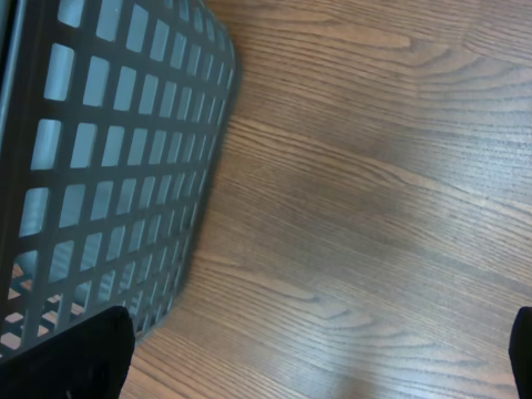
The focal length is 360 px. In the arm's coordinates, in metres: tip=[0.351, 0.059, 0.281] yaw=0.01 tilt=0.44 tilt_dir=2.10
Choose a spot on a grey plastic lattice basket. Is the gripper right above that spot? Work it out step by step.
Grey plastic lattice basket: pixel (110, 87)
Going straight down, the gripper lands at: (376, 211)
Gap right in the picture ≈ -0.140 m
Gap up in the picture ≈ 0.088 m
Picture right, in the arm's axes = (cos(yaw), sin(yaw)) = (cos(0.01), sin(0.01)) = (1.000, 0.010)
Picture up, in the arm's axes = (-sin(yaw), cos(yaw)) = (-0.010, 1.000)
Move = gap right · picture right + gap up · picture up = -0.140 · (1.000, 0.010) + 0.088 · (-0.010, 1.000) = (-0.141, 0.087) m
Target = tip + move = (0.351, 0.059) + (-0.141, 0.087) = (0.210, 0.146) m
Length of the move = √((-0.141)² + 0.087²) = 0.166 m
Lined up (within 0.02 m)? 0.166 ≥ 0.02, so no
